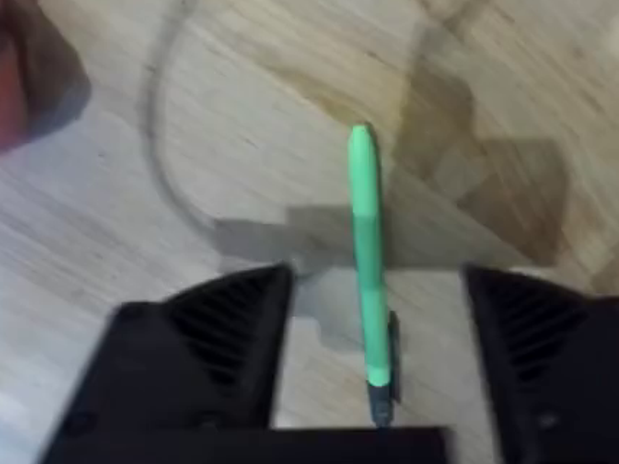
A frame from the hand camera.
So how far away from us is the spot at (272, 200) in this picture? ~0.201 m
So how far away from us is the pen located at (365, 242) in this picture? ~0.195 m
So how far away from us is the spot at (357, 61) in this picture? ~0.172 m
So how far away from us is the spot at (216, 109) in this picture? ~0.188 m
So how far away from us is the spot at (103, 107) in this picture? ~0.195 m
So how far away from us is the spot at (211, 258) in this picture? ~0.218 m
